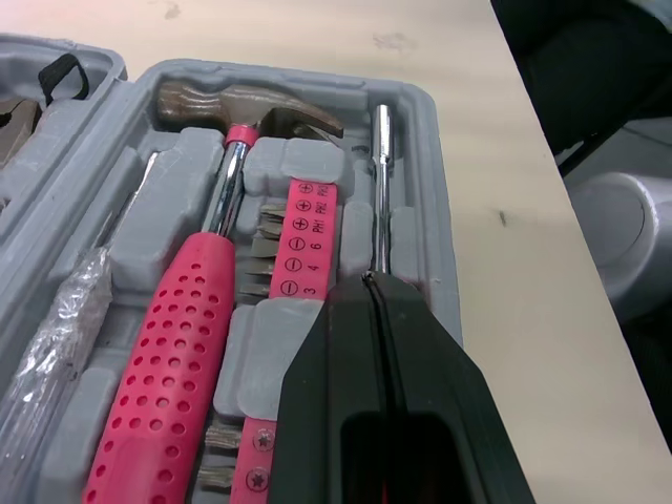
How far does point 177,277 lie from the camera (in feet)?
0.348

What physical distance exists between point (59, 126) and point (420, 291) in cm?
13.3

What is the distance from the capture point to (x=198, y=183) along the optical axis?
127mm

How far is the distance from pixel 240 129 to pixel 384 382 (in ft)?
0.374

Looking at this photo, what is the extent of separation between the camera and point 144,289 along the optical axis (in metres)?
0.111

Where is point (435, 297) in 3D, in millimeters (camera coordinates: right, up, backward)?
(26, -12, -106)

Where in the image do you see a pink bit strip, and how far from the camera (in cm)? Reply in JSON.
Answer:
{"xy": [299, 240], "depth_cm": 11.5}

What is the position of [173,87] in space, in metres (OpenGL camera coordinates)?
(-0.061, 0.063, -0.157)

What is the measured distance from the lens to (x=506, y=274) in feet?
0.427

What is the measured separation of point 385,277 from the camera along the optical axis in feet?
0.308

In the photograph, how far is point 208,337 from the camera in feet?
0.323

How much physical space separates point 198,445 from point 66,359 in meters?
0.036

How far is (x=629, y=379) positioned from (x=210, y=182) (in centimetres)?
13.7

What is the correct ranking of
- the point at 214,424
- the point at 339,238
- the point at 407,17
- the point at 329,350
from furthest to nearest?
the point at 407,17 → the point at 339,238 → the point at 214,424 → the point at 329,350

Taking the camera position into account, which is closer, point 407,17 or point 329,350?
point 329,350

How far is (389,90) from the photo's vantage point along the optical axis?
0.164 metres

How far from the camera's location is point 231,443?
0.087 meters

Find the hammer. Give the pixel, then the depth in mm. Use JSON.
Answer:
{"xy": [200, 314], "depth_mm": 101}

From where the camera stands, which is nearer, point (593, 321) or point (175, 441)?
point (175, 441)
